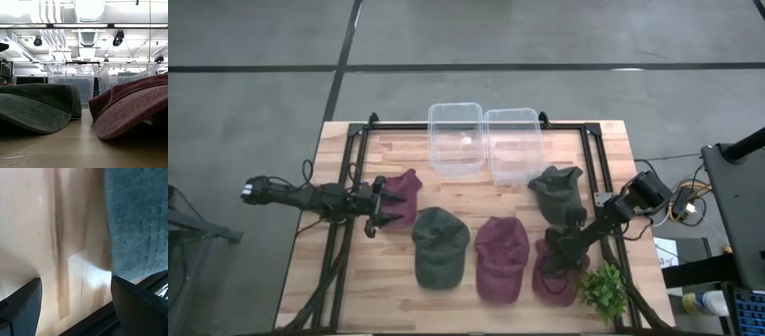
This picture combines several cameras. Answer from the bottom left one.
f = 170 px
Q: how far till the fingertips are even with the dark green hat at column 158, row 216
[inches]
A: ~0.4 in.
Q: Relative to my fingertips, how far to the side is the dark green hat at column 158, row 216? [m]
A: Right by 0.048 m.
